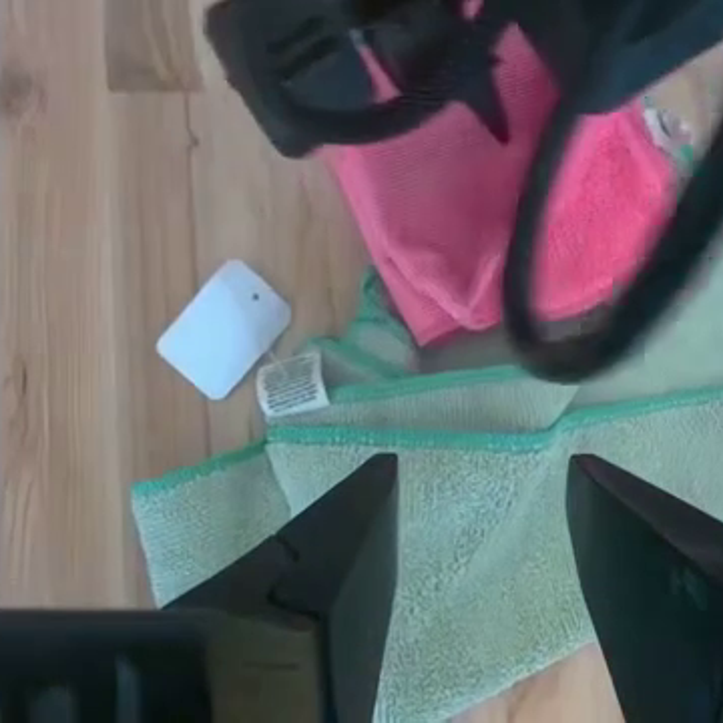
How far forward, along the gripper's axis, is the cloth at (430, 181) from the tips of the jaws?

180 mm.

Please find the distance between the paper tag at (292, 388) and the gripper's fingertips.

141 mm.

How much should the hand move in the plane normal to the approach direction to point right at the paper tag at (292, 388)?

59 mm left, 35 mm down.

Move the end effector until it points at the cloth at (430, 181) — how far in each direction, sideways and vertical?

8 mm left, 32 mm up.

